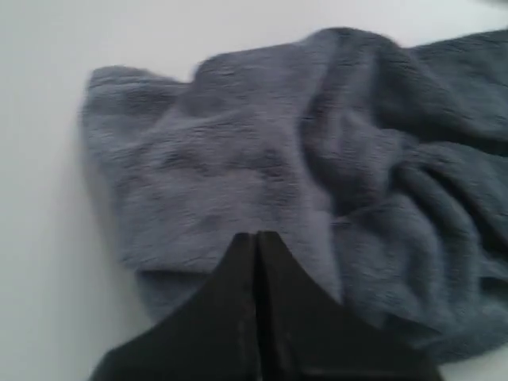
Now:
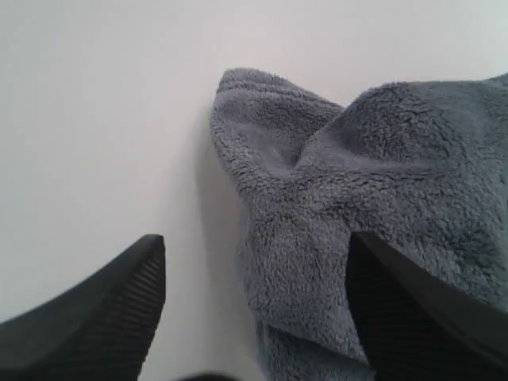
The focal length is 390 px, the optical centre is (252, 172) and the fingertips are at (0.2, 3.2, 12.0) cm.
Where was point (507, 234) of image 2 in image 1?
[291, 149]
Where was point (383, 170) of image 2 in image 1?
[205, 123]
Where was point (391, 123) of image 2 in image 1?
[214, 87]
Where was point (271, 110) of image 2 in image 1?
[134, 99]
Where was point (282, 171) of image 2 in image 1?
[132, 144]
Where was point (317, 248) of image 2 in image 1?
[160, 196]
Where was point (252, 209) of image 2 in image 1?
[109, 181]
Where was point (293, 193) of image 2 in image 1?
[137, 157]
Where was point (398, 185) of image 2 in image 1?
[213, 131]
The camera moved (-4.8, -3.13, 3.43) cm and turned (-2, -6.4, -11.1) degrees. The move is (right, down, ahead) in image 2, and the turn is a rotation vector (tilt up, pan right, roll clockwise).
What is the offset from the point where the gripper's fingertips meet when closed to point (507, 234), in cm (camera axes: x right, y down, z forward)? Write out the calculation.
Same point in image 1: (291, 149)
Lens distortion: small
Without the rotation = (291, 149) rotated by (2, 6.4, 11.1) degrees = (341, 147)
Disparity in x = 341 − 507 = -166 px
Pixels from centre = 341 − 252 = 89 px
Depth = (focal length × move right − pixels from centre × move ahead) ÷ disparity = (390 × (-4.8) − 89 × 3.43) ÷ (-166) = (-1872 − 305.27) ÷ (-166) = -2177.27 ÷ (-166) = 13.1 cm
Right of the camera = (x − centre x) × depth ÷ focal length = (507 − 252) × 13.1 ÷ 390 = 8.6 cm
Down from the camera = (y − centre y) × depth ÷ focal length = (234 − 172) × 13.1 ÷ 390 = 2.1 cm
Offset = (right, down, depth) − fingertips = (8.6, 2.1, 13.1) − (0.2, 3.2, 12.0) = (8.4, -1.1, 1.1) cm
Between the fingers? no
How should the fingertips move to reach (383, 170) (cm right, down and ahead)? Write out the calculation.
Same point in image 1: (205, 123)
Lens distortion: small
Without the rotation = (205, 123) rotated by (2, 6.4, 11.1) degrees = (260, 106)
Disparity in x = 260 − 383 = -123 px
Pixels from centre = 260 − 252 = 8 px
Depth = (focal length × move right − pixels from centre × move ahead) ÷ disparity = (390 × (-4.8) − 8 × 3.43) ÷ (-123) = (-1872 − 27.44) ÷ (-123) = -1899.44 ÷ (-123) = 15.4 cm
Right of the camera = (x − centre x) × depth ÷ focal length = (383 − 252) × 15.4 ÷ 390 = 5.2 cm
Down from the camera = (y − centre y) × depth ÷ focal length = (170 − 172) × 15.4 ÷ 390 = -0.1 cm
Offset = (right, down, depth) − fingertips = (5.2, -0.1, 15.4) − (0.2, 3.2, 12.0) = (5.0, -3.3, 3.4) cm
Between the fingers? no
